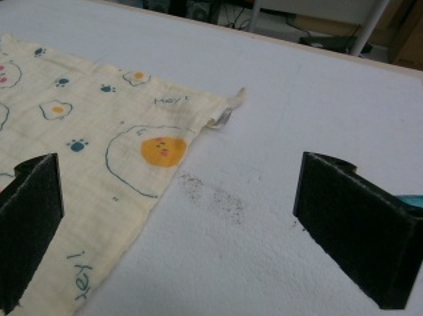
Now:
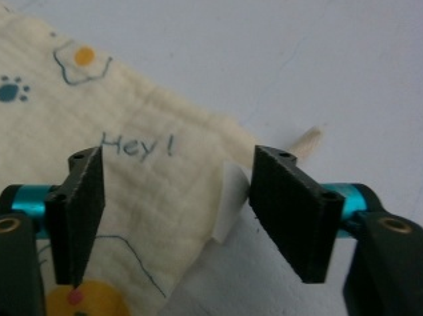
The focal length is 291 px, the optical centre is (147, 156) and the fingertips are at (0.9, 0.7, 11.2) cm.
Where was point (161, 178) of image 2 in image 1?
[185, 107]
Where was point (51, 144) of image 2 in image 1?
[132, 103]
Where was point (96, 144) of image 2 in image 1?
[152, 101]
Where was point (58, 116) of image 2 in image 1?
[132, 95]
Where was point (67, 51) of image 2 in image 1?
[129, 74]
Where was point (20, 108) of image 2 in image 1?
[113, 94]
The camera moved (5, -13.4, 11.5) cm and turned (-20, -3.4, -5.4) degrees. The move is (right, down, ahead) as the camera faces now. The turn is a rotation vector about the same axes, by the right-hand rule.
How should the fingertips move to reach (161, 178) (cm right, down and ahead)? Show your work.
Same point in image 1: (185, 107)
Lens distortion: small
Without the rotation = (185, 107) rotated by (20, 3.4, 5.4) degrees = (219, -5)
Parallax in y = -5 - 178 = -183 px
Pixels from centre = -5 - 156 = -161 px
Depth = (focal length × move down - pixels from centre × move ahead) / parallax = (291 × (-13.4) - (-161) × 11.5) / (-183) = (-3899.4 - (-1851.5)) / (-183) = -2047.9 / (-183) = 11.2 cm
Right of the camera = (x - centre x) × depth / focal length = (161 - 147) × 11.2 / 291 = 0.5 cm
Down from the camera = (y - centre y) × depth / focal length = (178 - 156) × 11.2 / 291 = 0.8 cm
Offset = (right, down, depth) - fingertips = (0.5, 0.8, 11.2) - (0.9, 0.7, 11.2) = (-0.4, 0.1, 0.0) cm
Would closing now pinch that exact spot? yes
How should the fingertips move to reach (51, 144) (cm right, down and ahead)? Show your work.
Same point in image 1: (132, 103)
Lens distortion: small
Without the rotation = (132, 103) rotated by (20, 3.4, 5.4) degrees = (160, -15)
Parallax in y = -15 - 144 = -159 px
Pixels from centre = -15 - 156 = -171 px
Depth = (focal length × move down - pixels from centre × move ahead) / parallax = (291 × (-13.4) - (-171) × 11.5) / (-159) = (-3899.4 - (-1966.5)) / (-159) = -1932.9 / (-159) = 12.2 cm
Right of the camera = (x - centre x) × depth / focal length = (51 - 147) × 12.2 / 291 = -4.0 cm
Down from the camera = (y - centre y) × depth / focal length = (144 - 156) × 12.2 / 291 = -0.5 cm
Offset = (right, down, depth) - fingertips = (-4.0, -0.5, 12.2) - (0.9, 0.7, 11.2) = (-4.9, -1.2, 1.0) cm
Would closing now pinch that exact spot? maybe
